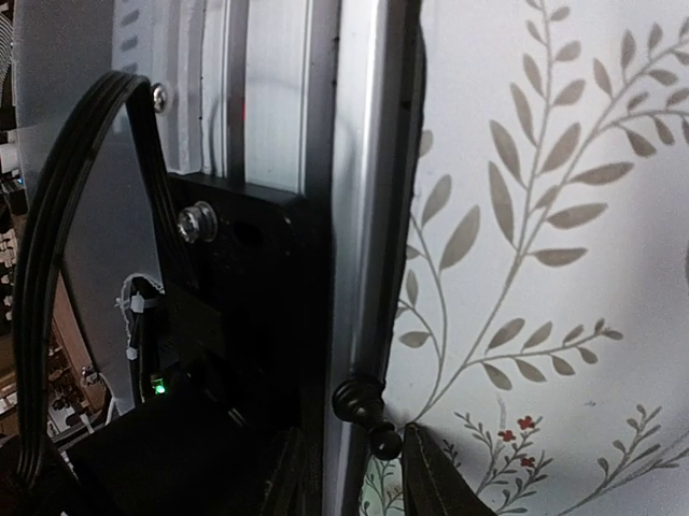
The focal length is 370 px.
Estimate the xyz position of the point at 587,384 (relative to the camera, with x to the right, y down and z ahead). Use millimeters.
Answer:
(50, 27, 62)

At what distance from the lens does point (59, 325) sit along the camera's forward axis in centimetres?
29.1

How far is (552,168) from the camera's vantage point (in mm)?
55

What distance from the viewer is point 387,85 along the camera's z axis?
0.222ft

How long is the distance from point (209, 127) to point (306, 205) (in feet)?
0.145

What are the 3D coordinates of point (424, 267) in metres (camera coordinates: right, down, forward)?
(0.016, 0.002, 0.076)

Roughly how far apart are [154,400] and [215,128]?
0.089 m

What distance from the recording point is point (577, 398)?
0.064 metres

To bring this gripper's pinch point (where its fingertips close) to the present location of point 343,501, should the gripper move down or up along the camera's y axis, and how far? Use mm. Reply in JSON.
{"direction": "down", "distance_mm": 47}

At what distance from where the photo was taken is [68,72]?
0.155 metres

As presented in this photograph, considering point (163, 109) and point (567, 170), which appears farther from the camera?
point (163, 109)

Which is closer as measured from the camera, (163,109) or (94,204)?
(163,109)

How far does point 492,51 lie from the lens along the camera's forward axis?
0.177 feet

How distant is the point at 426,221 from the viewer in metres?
0.072

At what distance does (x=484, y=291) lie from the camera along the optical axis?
7.0cm

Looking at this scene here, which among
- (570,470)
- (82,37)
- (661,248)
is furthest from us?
(82,37)

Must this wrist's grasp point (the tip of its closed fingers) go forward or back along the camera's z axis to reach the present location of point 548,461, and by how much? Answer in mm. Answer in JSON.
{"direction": "back", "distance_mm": 22}

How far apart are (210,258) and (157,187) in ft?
0.093

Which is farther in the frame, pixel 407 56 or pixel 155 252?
pixel 155 252

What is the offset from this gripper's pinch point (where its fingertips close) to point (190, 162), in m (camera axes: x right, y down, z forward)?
(-0.049, -0.081, 0.009)

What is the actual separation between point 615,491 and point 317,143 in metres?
0.116

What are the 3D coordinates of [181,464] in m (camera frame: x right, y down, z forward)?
(-0.048, 0.061, 0.088)

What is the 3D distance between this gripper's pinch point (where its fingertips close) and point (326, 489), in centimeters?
5.4

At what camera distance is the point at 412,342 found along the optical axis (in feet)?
0.275

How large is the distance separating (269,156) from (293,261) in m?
0.028

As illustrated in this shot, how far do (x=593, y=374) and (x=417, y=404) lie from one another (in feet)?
0.149

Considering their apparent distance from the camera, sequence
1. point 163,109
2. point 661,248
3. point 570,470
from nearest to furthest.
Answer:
1. point 661,248
2. point 570,470
3. point 163,109
